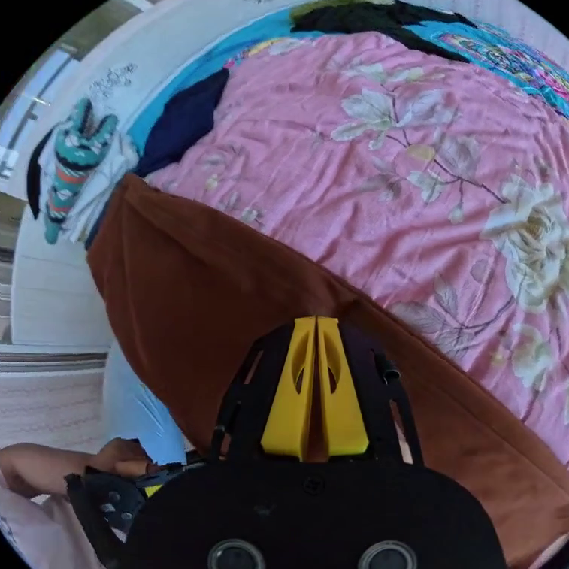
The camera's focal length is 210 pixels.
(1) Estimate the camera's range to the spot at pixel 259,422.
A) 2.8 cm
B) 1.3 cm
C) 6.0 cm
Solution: C)
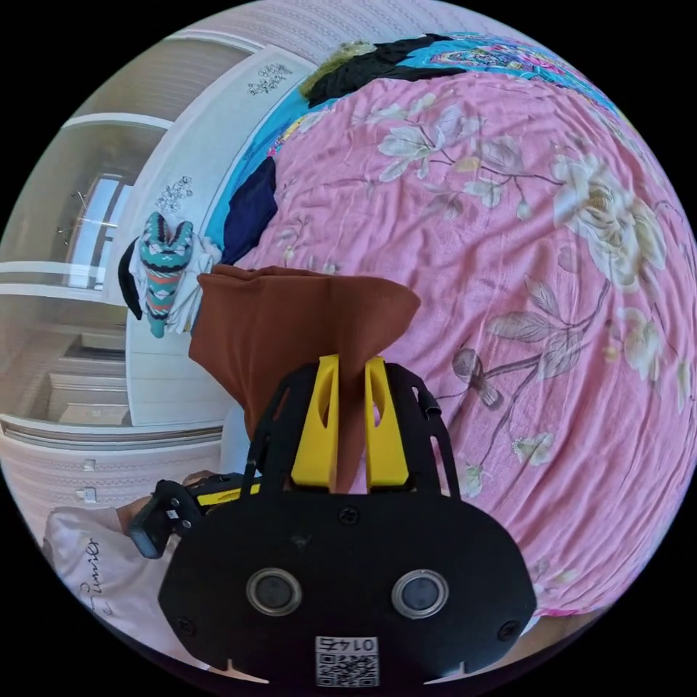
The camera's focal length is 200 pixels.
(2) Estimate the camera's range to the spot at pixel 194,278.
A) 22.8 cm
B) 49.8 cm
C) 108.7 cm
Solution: B)
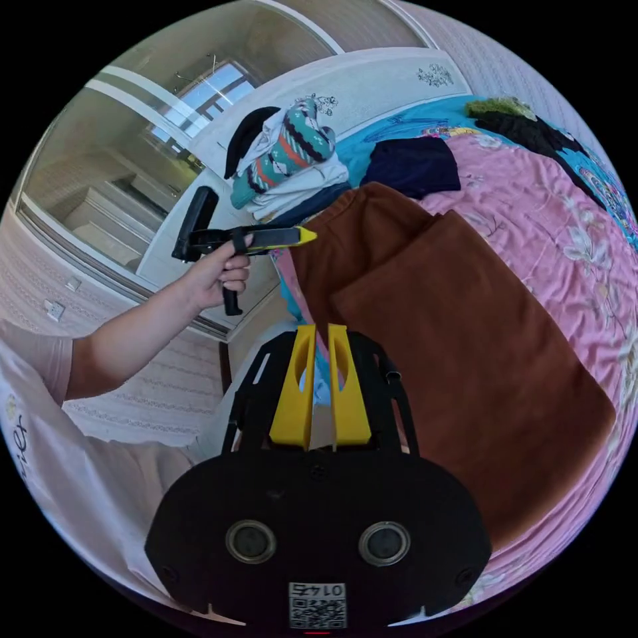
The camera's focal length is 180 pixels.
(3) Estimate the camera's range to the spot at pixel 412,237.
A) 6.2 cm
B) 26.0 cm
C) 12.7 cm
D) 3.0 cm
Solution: B)
